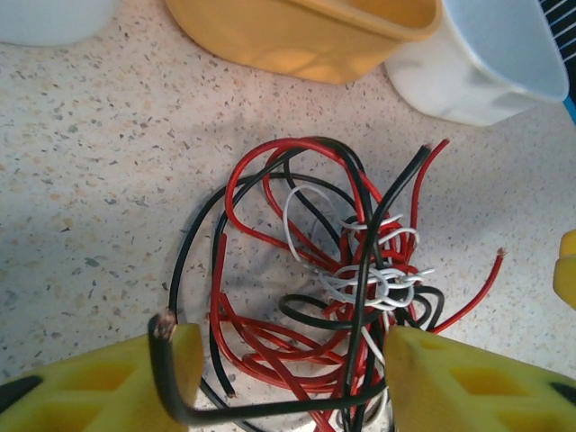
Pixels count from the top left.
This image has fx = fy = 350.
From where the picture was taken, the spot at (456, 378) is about 6.9 centimeters away.
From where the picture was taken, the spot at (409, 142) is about 26.3 centimeters away.
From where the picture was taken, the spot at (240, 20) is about 16.2 centimeters away.
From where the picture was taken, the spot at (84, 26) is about 14.3 centimeters away.
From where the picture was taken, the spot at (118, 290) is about 13.7 centimeters away.
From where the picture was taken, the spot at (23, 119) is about 13.9 centimeters away.
